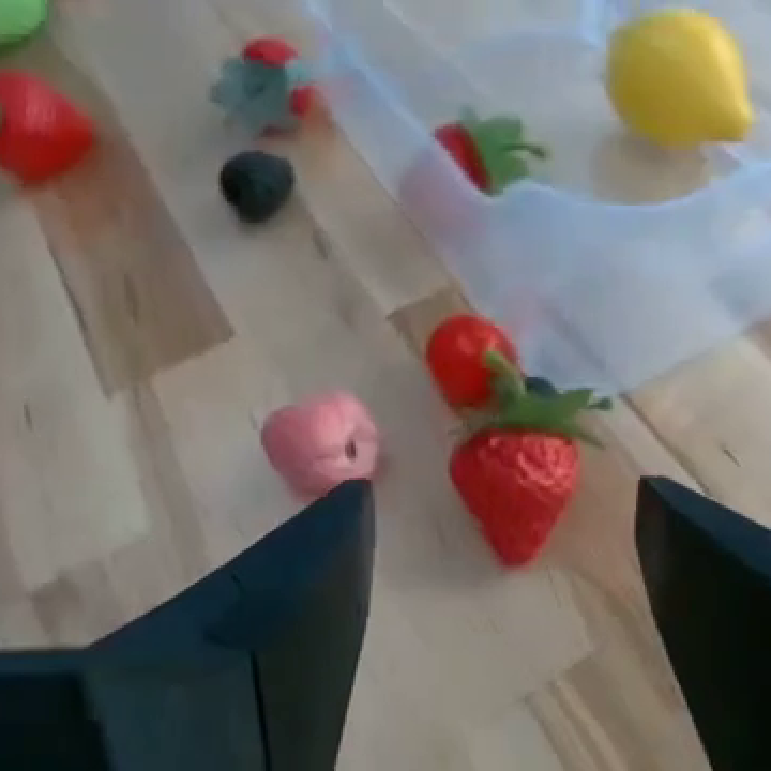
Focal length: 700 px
the shiny red toy strawberry at x=515, y=482 distance (gripper tips): 0.060 m.
